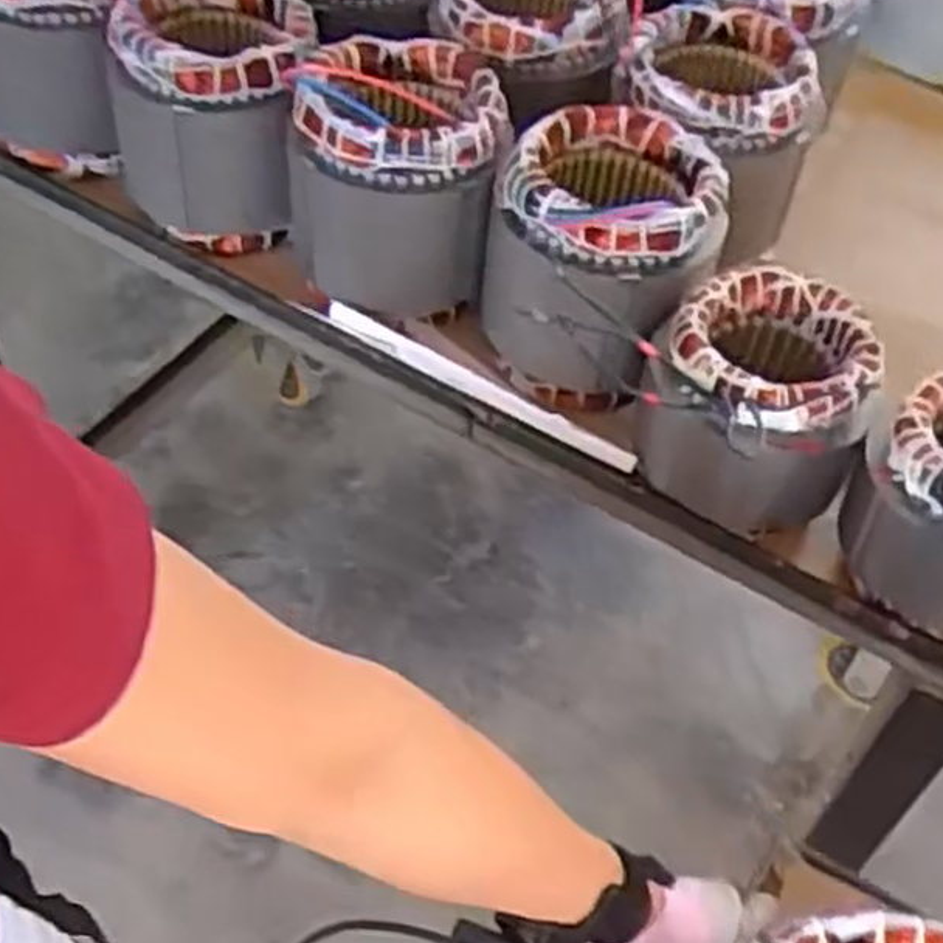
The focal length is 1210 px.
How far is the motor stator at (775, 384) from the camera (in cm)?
78.7
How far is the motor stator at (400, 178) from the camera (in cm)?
86.2
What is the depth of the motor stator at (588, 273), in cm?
84.5
